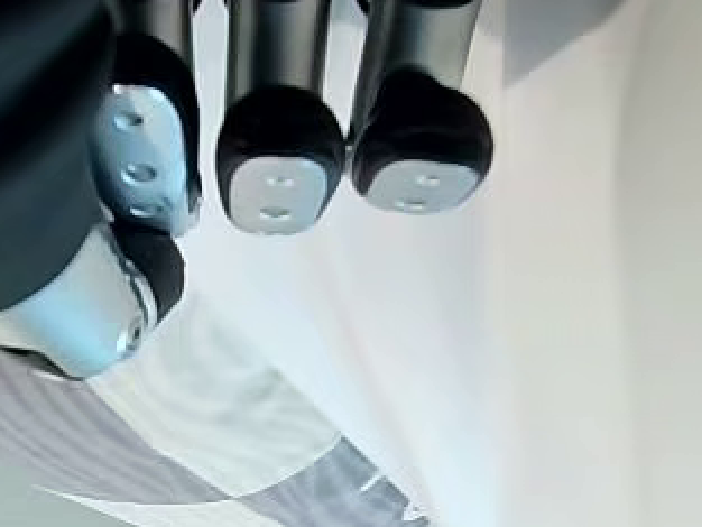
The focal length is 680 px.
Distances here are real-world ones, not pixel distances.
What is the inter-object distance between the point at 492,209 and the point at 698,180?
0.042m

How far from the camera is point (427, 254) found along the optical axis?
0.591 ft

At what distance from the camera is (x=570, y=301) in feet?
0.555

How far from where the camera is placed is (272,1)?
0.095 metres

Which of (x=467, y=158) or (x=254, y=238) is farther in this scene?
(x=254, y=238)

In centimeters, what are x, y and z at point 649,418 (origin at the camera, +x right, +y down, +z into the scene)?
(6.9, 3.7, 17.4)

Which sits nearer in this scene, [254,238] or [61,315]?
[61,315]

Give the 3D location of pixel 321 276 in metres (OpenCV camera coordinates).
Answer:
(-0.008, 0.004, 0.192)

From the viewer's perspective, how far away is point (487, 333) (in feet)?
0.613

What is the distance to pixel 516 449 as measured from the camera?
202 mm

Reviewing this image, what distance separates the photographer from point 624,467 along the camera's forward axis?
184mm

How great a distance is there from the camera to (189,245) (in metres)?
0.196

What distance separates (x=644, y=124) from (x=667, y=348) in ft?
0.168

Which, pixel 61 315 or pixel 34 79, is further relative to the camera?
pixel 61 315

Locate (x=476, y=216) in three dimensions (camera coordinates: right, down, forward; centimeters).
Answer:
(2.9, -1.1, 17.1)

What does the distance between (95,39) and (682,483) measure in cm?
17.1

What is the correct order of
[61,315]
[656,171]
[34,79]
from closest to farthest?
[34,79], [61,315], [656,171]

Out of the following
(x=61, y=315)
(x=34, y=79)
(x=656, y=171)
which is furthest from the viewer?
(x=656, y=171)

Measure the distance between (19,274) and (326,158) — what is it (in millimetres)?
47

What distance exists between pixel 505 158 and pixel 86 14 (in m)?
0.117

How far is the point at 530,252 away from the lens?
16.9 centimetres

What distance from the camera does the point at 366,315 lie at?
19.4 cm

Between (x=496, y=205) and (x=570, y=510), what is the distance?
96 millimetres
